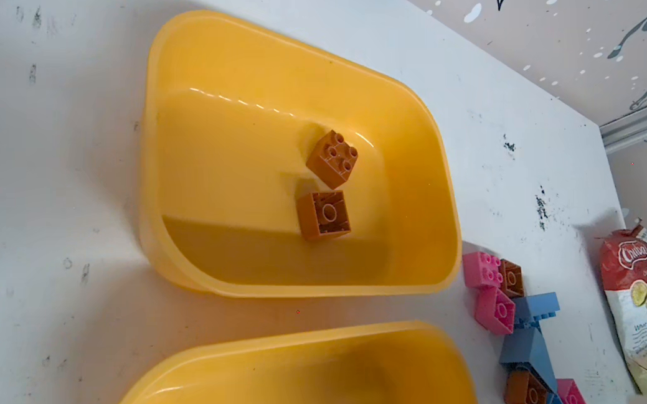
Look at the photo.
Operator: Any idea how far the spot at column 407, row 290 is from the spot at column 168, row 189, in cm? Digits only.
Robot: 17.0
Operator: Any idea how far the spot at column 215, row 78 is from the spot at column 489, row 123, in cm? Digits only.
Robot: 40.0
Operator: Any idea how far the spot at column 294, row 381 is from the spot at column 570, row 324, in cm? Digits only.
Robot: 41.8
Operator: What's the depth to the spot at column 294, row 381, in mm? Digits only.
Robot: 280
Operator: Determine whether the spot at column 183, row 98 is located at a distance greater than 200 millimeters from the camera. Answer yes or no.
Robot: yes
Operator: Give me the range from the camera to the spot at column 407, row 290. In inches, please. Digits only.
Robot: 11.1
